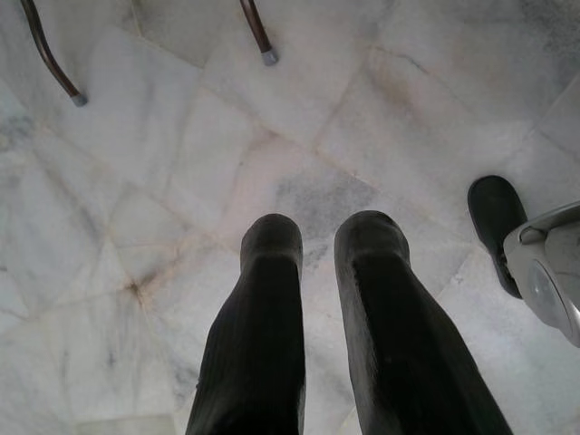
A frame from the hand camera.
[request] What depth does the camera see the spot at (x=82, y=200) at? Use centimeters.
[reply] 83.9 cm
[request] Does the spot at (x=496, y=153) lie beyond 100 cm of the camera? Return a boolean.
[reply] false
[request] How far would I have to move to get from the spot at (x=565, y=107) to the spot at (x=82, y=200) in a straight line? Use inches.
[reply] 36.5 in
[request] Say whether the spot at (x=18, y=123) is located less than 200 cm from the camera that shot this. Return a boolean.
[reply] true
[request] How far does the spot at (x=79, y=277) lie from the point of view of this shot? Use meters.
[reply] 0.876 m
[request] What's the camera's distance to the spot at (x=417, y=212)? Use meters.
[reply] 0.595 m
